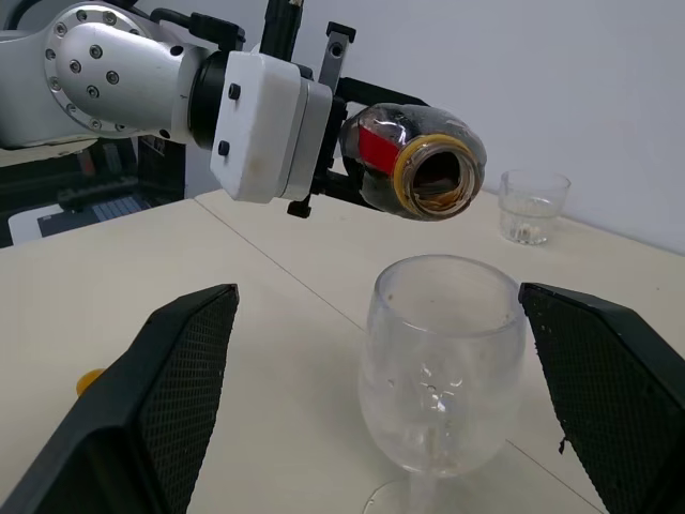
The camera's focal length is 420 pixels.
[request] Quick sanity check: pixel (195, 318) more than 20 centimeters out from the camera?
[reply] no
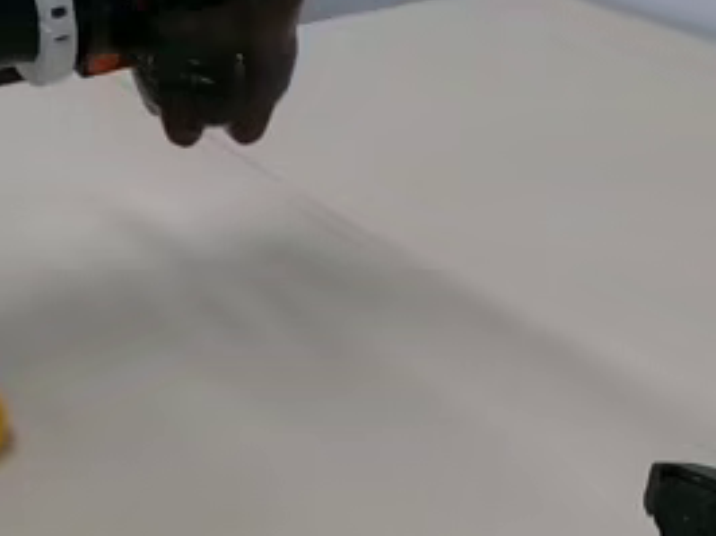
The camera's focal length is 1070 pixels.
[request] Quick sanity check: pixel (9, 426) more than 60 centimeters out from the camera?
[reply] no
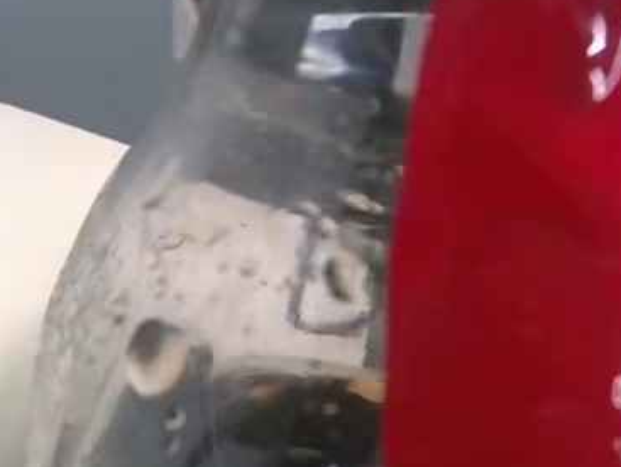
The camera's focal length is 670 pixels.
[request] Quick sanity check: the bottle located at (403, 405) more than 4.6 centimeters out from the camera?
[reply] yes
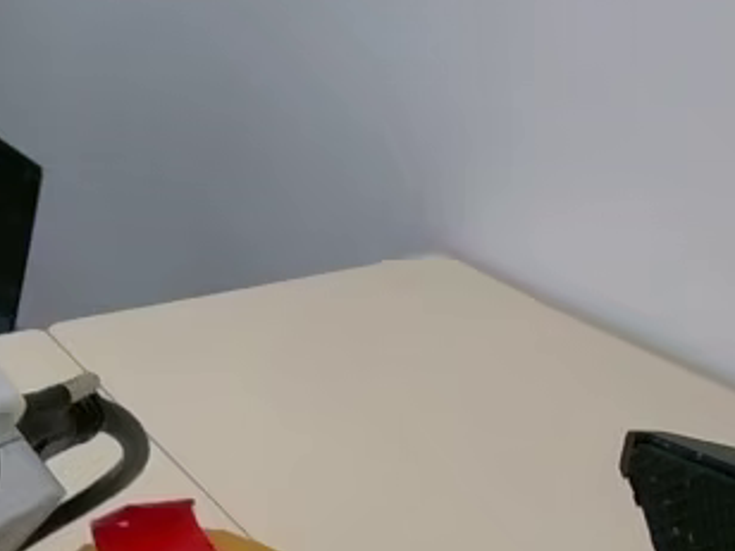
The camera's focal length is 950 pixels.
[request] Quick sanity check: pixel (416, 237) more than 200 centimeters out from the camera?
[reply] no
